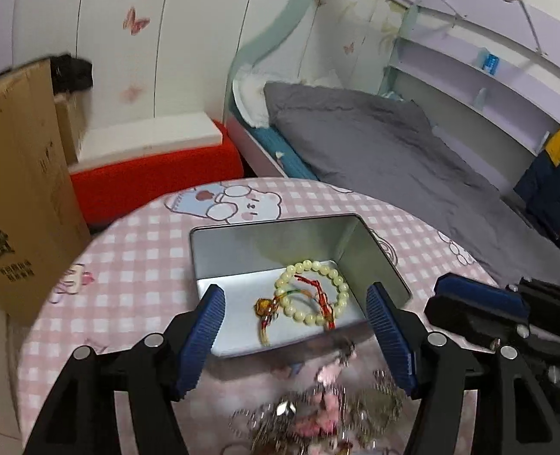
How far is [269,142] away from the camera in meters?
1.024

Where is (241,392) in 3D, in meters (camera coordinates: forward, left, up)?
(0.164, 0.029, -0.118)

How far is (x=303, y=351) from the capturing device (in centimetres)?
15.7

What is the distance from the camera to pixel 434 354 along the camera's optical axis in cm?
6.4

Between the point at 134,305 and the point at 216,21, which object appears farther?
the point at 216,21

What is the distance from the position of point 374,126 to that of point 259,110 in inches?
21.57

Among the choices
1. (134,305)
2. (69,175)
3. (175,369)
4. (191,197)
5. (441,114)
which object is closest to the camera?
(175,369)

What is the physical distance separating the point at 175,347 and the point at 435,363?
8.0 centimetres

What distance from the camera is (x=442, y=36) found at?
1.136 metres

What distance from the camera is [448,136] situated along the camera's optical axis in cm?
137.4

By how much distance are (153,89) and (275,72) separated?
649mm

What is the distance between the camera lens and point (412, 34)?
1.305m

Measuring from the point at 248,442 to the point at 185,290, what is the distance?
0.134 m

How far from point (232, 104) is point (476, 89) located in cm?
137.8

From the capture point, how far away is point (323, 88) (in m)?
1.162

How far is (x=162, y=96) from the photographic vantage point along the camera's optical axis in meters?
1.077

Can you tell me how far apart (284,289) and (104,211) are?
1.038 m

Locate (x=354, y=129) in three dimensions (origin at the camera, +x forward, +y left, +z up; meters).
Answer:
(1.064, -0.319, 0.423)

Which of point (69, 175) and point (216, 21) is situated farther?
point (216, 21)

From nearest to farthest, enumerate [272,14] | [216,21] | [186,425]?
[186,425] < [216,21] < [272,14]

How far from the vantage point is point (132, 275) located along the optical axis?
211 mm

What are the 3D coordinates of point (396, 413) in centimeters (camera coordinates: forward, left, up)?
(15.8, -8.9, -14.9)

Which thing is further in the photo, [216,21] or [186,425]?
[216,21]
